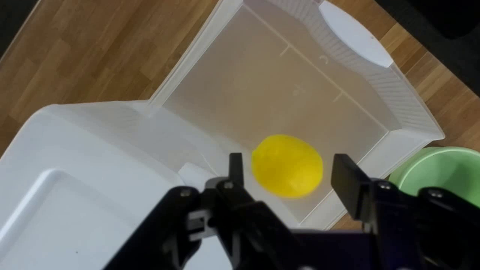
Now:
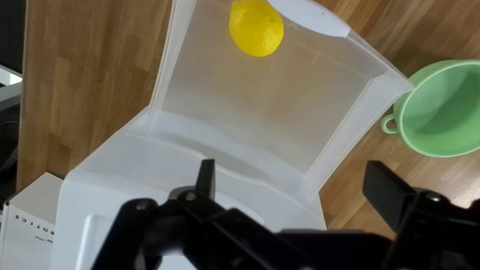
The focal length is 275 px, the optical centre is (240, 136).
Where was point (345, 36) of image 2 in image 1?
[388, 66]
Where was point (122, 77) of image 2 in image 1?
[120, 78]
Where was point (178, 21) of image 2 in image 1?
[221, 12]
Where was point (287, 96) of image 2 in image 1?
[302, 128]
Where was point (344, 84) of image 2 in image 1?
[360, 130]
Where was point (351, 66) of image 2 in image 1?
[372, 113]
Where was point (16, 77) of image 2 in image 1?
out of view
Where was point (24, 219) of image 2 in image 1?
out of view
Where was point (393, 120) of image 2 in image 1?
hidden
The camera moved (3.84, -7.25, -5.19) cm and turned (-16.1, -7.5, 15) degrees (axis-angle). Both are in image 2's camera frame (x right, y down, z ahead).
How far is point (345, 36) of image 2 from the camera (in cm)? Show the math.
In image 1: (388, 66)
Lens distortion: small
Without the rotation = (388, 66) rotated by (16.1, 7.5, -15) degrees = (425, -89)
Shift in y = -89 − 36 = -125 px
Pixels from centre = -89 − 136 = -225 px
Depth = (focal length × move down − pixels from centre × move ahead) ÷ shift = (275 × (-7.25) − (-225) × (-5.19)) ÷ (-125) = (-1993.75 − 1167.75) ÷ (-125) = -3161.5 ÷ (-125) = 25.3 cm
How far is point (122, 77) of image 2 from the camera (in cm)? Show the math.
In image 1: (120, 78)
Lens distortion: small
Without the rotation = (120, 78) rotated by (16.1, 7.5, -15) degrees = (131, 28)
Shift in y = 28 − 77 = -49 px
Pixels from centre = 28 − 136 = -108 px
Depth = (focal length × move down − pixels from centre × move ahead) ÷ shift = (275 × (-7.25) − (-108) × (-5.19)) ÷ (-49) = (-1993.75 − 560.52) ÷ (-49) = -2554.27 ÷ (-49) = 52.1 cm
